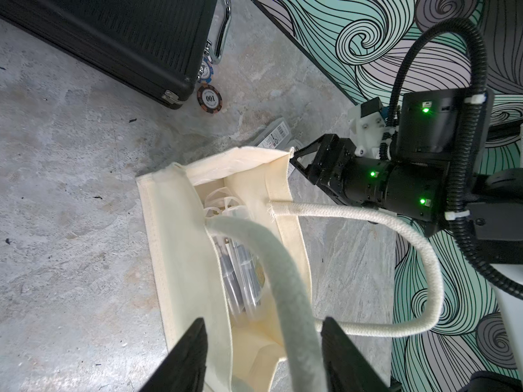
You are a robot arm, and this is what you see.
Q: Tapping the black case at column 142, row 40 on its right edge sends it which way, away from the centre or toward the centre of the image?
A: away from the centre
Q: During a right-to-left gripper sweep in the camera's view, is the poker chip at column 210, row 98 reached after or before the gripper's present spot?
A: after
